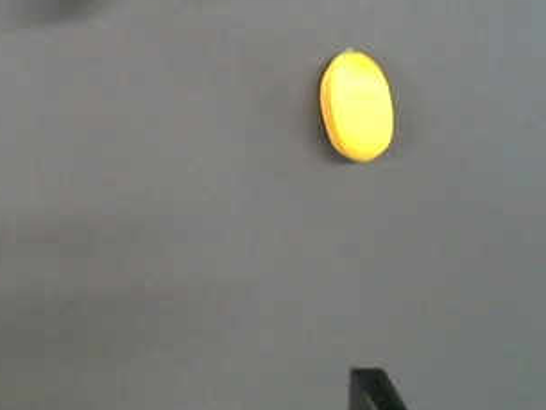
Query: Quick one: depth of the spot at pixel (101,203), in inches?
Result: 21.9in
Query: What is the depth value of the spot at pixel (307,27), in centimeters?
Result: 54.0cm
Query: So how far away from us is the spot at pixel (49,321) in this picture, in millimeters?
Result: 577mm
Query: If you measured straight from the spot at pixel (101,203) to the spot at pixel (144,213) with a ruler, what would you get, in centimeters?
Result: 3.6cm
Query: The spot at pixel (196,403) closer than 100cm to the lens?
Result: Yes
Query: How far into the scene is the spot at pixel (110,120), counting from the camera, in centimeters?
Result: 53.7cm
